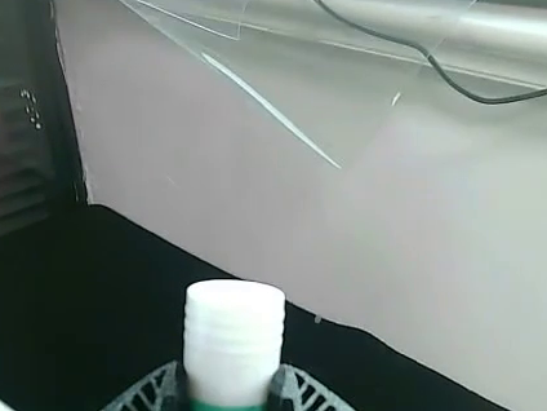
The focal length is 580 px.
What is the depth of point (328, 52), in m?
0.396
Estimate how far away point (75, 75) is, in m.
0.621
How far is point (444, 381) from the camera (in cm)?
48.8
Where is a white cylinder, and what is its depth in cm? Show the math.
Location: (232, 331)
Edge pixels: (227, 405), (237, 281)
Size in the image = √((237 - 227)² + (405 - 281)²) = 124 px
True size ≈ 2.8 cm
Depth = focal length × true size / size in the image = 580 × 2.8 / 124 = 13.1 cm
